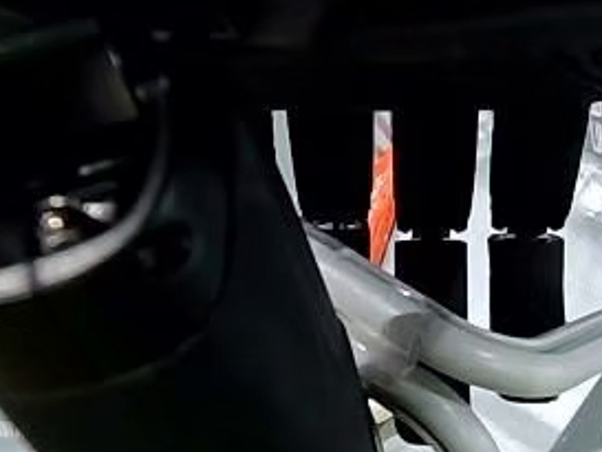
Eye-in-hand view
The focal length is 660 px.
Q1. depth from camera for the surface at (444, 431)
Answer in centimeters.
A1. 10.7 centimeters

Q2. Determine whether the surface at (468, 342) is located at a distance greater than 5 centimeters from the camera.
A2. yes

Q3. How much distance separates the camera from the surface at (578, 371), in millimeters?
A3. 118 millimeters

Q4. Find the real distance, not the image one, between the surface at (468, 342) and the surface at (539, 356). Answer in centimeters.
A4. 2.0 centimeters

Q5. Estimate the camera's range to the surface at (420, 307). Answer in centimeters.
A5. 10.2 centimeters

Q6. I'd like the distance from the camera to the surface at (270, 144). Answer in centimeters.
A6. 6.6 centimeters

